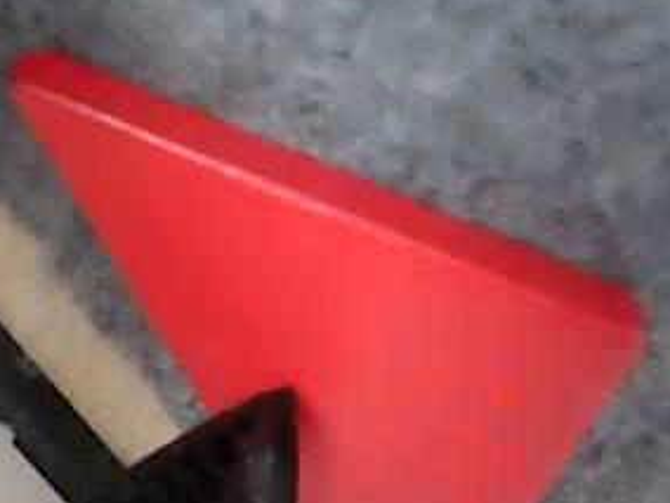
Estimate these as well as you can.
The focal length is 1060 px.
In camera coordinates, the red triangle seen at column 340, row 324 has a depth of 11.5 centimeters.
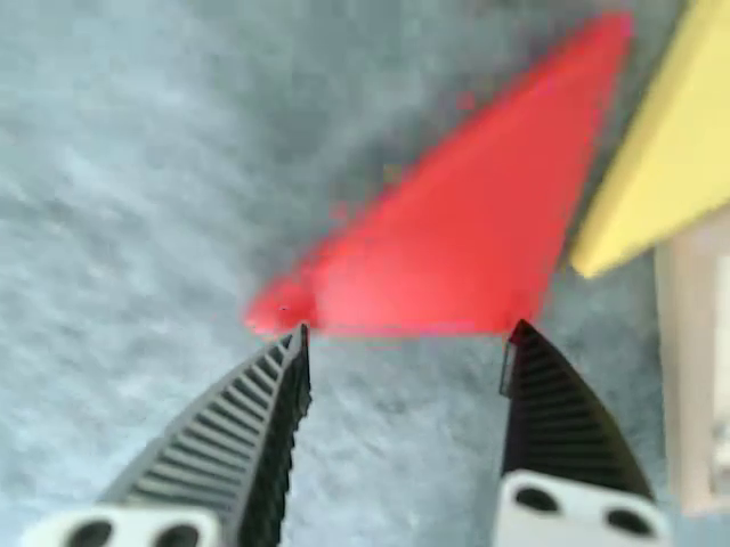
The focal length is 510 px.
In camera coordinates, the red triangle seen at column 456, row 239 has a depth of 11.8 centimeters.
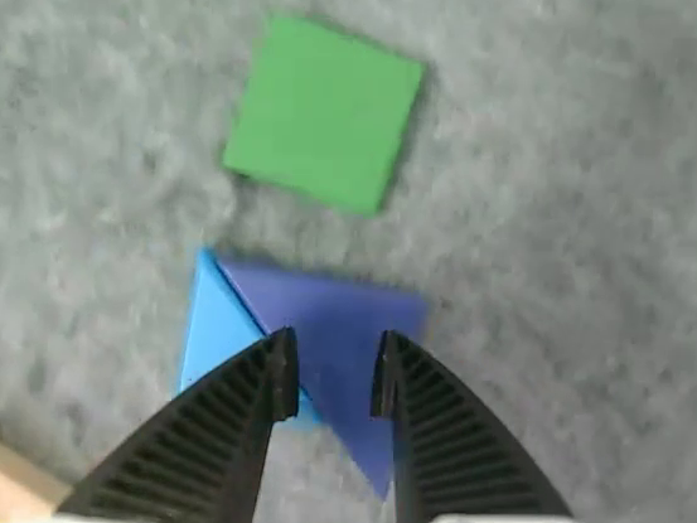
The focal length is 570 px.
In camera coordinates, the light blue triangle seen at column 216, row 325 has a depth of 13.0 centimeters.
